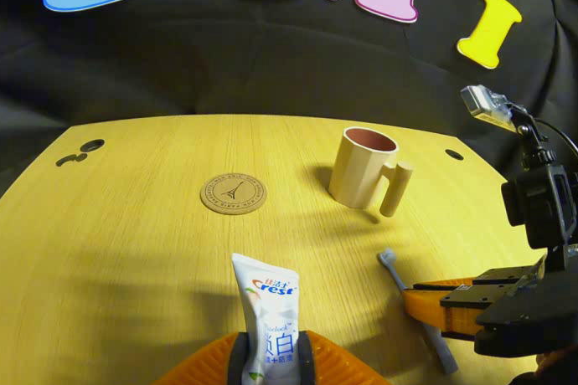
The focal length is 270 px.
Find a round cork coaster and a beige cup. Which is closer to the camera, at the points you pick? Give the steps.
Round cork coaster: at (232, 192), depth ≈ 35.3 cm
Beige cup: at (363, 171), depth ≈ 31.6 cm
Depths: 31.6 < 35.3
Closer: beige cup
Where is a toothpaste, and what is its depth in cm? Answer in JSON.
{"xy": [265, 282], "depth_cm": 14.4}
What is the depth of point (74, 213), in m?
0.29
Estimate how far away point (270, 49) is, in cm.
41.3
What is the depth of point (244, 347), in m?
0.12
